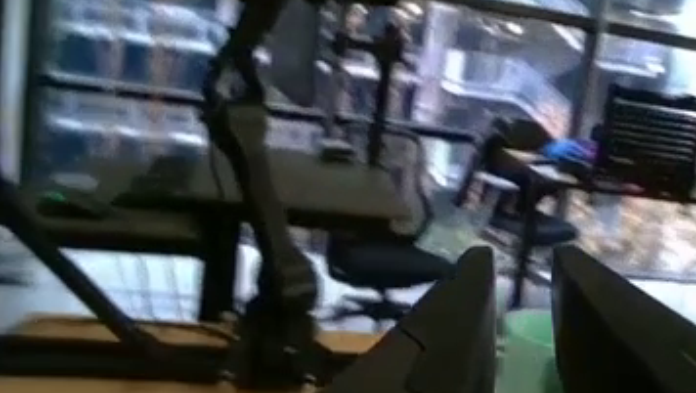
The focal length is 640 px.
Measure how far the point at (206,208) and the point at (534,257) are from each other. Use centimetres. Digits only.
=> 243.3
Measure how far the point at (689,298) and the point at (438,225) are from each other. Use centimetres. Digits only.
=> 181.8
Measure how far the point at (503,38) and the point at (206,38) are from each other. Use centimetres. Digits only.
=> 183.8
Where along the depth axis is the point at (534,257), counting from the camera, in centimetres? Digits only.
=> 341.4
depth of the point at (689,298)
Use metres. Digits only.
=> 4.010
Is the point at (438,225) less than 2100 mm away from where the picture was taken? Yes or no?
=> no
